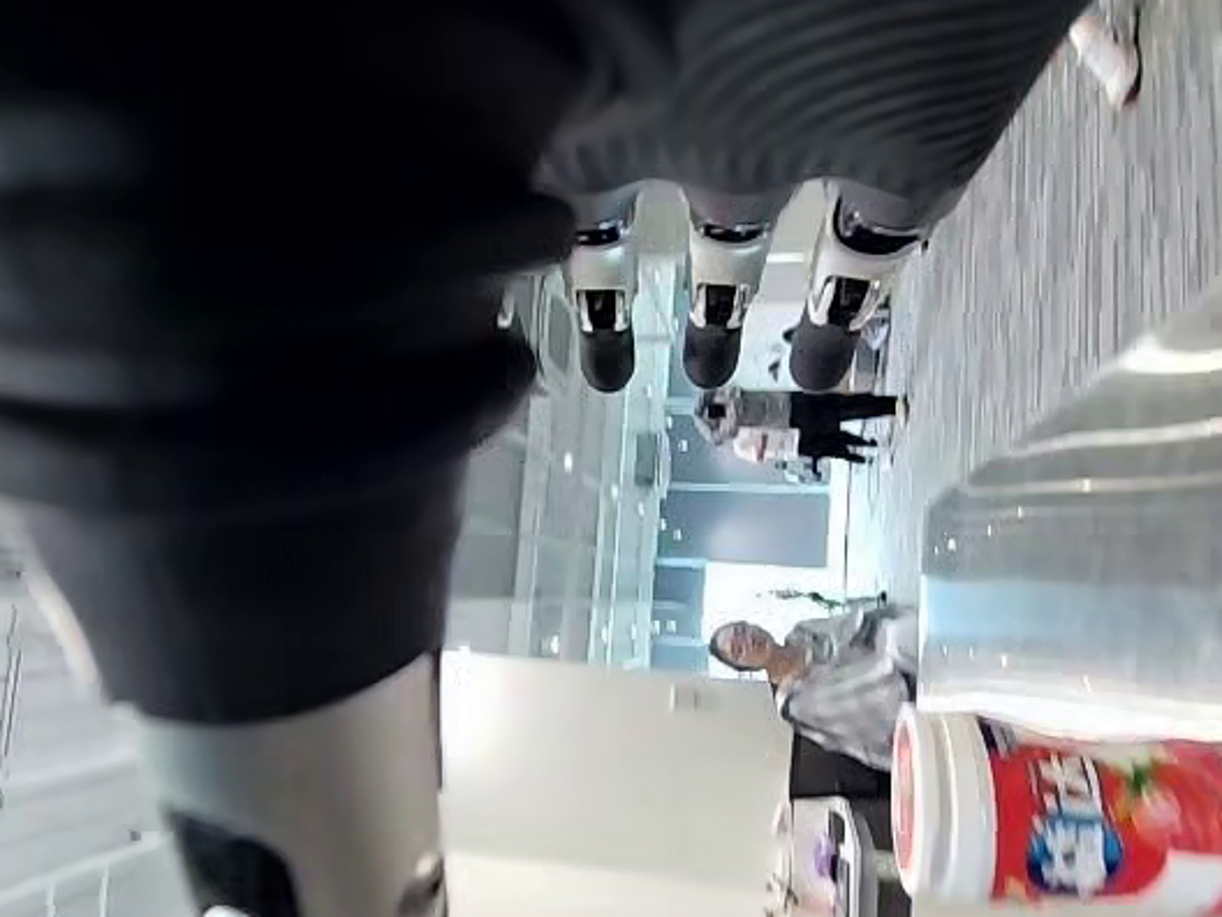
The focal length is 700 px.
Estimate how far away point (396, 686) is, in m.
0.065
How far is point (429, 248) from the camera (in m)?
0.050
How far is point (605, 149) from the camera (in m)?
0.078
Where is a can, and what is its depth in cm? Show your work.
Pixel: (1005, 816)
Endpoints: (1065, 900), (1085, 742)
Apparent span = sqrt((1085 - 1065)^2 + (900 - 742)^2) = 159 px
True span: about 4.4 cm
Distance = focal length * true span / apparent span = 700 * 4.4 / 159 = 19.4 cm
